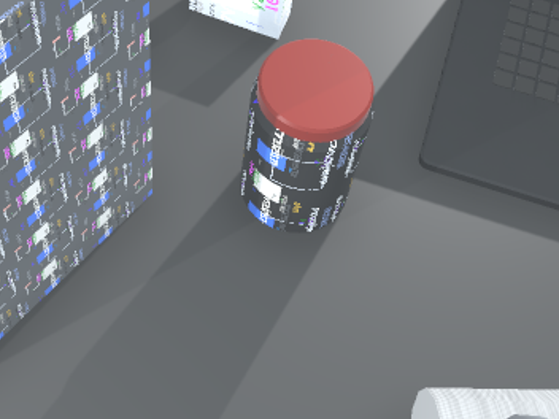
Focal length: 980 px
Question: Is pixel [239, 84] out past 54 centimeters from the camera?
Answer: yes

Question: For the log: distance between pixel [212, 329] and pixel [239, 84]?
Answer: 22.2 centimeters

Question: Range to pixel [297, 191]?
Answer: 70.6 centimeters

